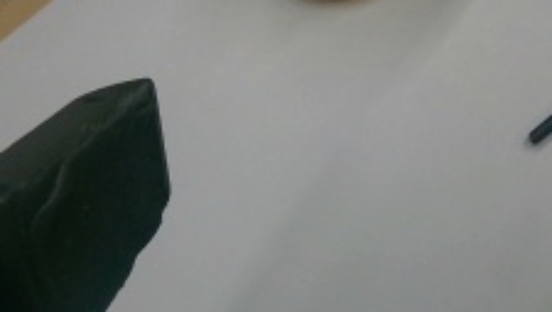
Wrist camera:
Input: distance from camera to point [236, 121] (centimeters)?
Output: Looks like 27.0 cm.
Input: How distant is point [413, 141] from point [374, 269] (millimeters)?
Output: They're about 60 mm apart.
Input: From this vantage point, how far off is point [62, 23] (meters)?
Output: The depth is 0.385 m.
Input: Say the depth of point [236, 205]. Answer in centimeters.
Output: Point [236, 205] sits about 24.0 cm away.
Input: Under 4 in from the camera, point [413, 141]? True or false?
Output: False.
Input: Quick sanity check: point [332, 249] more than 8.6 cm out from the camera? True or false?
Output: True.
